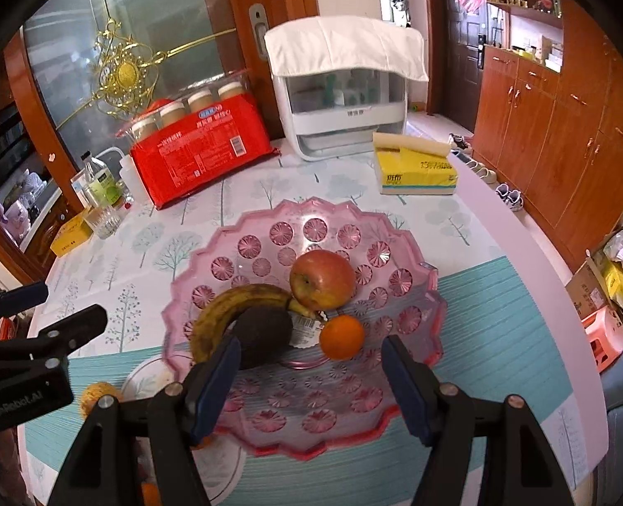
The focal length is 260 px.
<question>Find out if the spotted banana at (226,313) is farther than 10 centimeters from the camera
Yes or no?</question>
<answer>yes</answer>
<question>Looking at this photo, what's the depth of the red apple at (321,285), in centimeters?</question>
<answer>24.5 centimeters</answer>
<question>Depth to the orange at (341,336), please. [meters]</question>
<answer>0.220 meters</answer>
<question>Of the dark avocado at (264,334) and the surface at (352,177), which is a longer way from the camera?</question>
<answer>the surface at (352,177)</answer>
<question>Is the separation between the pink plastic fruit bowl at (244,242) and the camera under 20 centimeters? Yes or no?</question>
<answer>no</answer>
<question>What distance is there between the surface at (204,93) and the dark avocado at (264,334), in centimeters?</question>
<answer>49.8 centimeters</answer>
